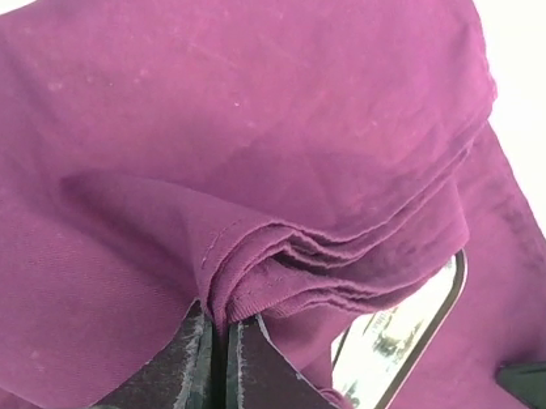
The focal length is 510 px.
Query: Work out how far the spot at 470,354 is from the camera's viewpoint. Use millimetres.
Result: Close to 351 mm.
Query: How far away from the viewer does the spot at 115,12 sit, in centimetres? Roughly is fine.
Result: 20 cm.
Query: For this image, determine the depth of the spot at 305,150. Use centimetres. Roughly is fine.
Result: Around 23 cm.
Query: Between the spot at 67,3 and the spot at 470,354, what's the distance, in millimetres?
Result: Approximately 322 mm.
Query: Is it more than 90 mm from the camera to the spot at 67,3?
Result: yes
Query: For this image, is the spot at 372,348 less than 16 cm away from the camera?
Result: no
